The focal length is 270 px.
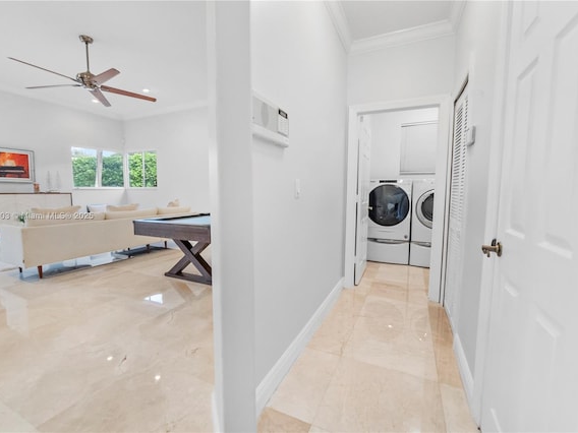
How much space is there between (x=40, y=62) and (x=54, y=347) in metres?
4.30

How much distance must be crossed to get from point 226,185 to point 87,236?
3.48m

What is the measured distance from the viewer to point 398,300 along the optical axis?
2.78m

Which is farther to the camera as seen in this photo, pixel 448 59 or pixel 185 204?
pixel 185 204

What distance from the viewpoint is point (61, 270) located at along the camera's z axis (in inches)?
142

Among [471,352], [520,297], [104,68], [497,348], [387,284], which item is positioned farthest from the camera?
[104,68]

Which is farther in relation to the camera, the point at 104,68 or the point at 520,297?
the point at 104,68

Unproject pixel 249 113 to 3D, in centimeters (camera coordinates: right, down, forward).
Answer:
(-16, -43, 113)

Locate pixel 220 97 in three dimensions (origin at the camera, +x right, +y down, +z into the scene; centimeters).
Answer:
(-25, -44, 99)

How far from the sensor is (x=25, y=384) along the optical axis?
60.8 inches

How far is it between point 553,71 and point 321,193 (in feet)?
5.15

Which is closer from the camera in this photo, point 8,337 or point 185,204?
point 8,337

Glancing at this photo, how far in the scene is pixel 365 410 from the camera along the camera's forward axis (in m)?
1.40

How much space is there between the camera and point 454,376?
1.66 m

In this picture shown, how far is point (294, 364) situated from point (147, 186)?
662cm

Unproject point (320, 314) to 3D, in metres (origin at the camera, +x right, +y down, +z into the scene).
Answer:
(0.26, 0.82, 2.27)

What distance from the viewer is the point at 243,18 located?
42.5 inches

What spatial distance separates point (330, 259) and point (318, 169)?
92cm

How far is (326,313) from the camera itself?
2.43m

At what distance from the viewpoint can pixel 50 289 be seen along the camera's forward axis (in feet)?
9.67

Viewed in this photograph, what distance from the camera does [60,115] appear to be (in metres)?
5.89

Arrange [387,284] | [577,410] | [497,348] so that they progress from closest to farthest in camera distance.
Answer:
[577,410] → [497,348] → [387,284]

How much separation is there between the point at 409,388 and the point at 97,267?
405cm
